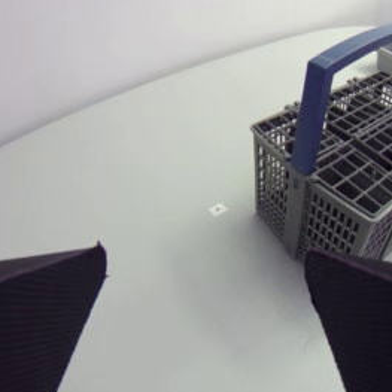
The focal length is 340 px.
Where along the depth axis is the cutlery basket at (359, 163), counting from the camera? (Unit: cm) No need to be exact. Write numbers in words.
=> twenty-six centimetres
Check the photo: how much farther is the spot at pixel (44, 120) than the tabletop at (91, 181)? (Unit: cm) No need to be exact. Write numbers in words.
=> fourteen centimetres
Looking at this photo, what's the depth of the spot at pixel (246, 225)? (Unit: cm) No need to be exact. Write numbers in words.
=> thirty-eight centimetres
Which has the larger distance to the camera, the spot at pixel (364, 358) or the spot at pixel (243, 20)?
=> the spot at pixel (243, 20)
How far from the camera would you say the spot at pixel (113, 273) is? (Unit: cm) No need to be exact. Write numbers in words.
=> thirty-five centimetres
the camera and the spot at pixel (144, 276) less than 10 centimetres apart? Reply YES or NO.
=> NO
Are the camera and the spot at pixel (274, 139) separated by more than 19 centimetres? Reply YES or NO.
=> YES
How far from the tabletop at (91, 181) is the cutlery basket at (359, 163)? (Unit: cm) No need to be exact. Write numbers in words.
=> thirty-five centimetres
